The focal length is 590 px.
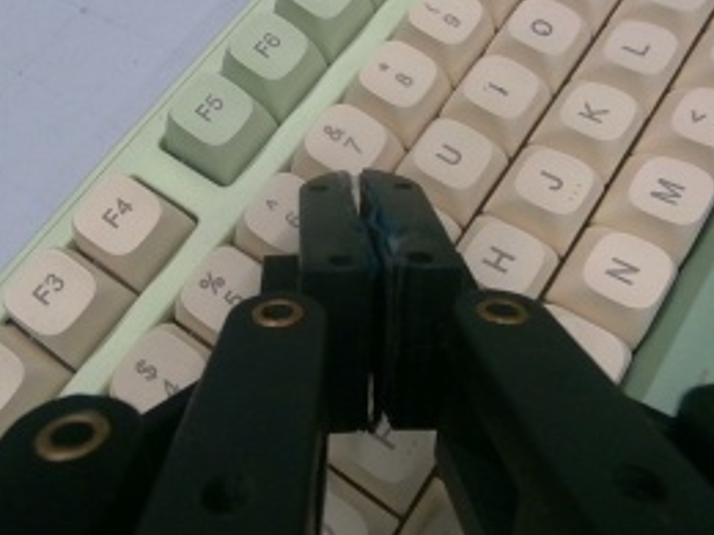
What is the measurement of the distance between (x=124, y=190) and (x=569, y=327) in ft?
0.283

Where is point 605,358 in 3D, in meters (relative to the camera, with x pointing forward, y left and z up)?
(0.102, -0.042, -0.015)

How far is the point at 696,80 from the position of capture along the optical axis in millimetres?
123

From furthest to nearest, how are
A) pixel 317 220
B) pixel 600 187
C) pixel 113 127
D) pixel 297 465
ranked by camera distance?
pixel 113 127, pixel 600 187, pixel 317 220, pixel 297 465

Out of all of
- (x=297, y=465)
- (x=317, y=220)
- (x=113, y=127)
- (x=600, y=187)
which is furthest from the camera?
(x=113, y=127)

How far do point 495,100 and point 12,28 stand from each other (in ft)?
0.541

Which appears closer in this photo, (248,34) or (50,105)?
(248,34)

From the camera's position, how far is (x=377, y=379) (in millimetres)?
88

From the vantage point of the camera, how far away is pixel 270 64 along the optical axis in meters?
0.123

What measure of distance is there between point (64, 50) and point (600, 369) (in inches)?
7.31

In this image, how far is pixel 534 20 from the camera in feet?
0.422

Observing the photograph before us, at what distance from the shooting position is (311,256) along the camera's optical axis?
0.083m

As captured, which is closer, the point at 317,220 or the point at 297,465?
the point at 297,465

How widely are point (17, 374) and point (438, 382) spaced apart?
0.241ft

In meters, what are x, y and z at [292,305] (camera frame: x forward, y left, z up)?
(0.078, 0.009, -0.005)

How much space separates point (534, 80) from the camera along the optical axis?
124 millimetres

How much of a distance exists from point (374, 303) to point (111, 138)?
0.118 metres

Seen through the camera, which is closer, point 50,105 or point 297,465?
point 297,465

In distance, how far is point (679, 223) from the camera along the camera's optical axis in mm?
110

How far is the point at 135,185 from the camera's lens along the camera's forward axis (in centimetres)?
11.4

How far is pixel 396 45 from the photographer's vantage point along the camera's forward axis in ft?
0.410

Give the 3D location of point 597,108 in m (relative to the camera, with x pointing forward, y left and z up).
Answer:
(0.120, -0.048, 0.032)
